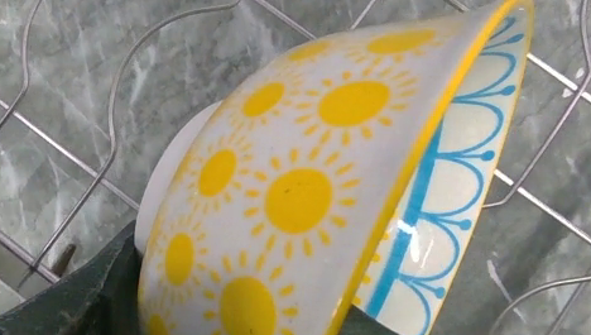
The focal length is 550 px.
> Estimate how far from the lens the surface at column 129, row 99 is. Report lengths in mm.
229 mm.
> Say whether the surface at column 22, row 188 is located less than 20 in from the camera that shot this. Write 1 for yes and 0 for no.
1
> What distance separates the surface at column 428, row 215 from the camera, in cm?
17.4 cm.
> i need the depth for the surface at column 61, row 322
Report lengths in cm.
7.7 cm.
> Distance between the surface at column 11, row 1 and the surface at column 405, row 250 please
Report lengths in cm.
19.5 cm.
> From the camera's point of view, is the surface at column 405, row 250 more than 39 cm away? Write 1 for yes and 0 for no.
0
